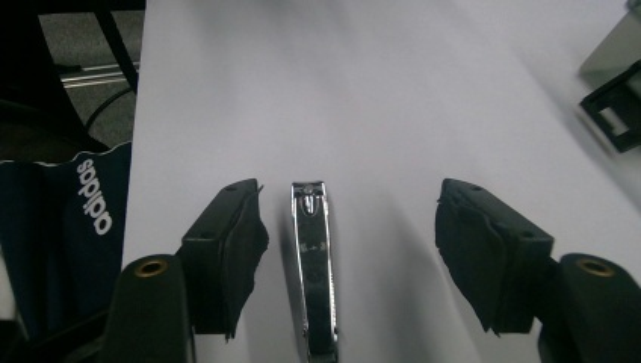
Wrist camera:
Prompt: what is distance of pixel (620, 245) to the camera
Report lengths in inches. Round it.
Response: ~5 in

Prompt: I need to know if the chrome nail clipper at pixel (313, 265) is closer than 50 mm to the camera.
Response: no

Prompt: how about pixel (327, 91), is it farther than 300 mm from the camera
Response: no

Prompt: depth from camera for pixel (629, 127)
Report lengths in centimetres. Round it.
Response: ~13 cm

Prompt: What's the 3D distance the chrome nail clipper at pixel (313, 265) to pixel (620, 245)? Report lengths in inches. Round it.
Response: ~4 in

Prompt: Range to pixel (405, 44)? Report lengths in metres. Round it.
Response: ~0.17 m

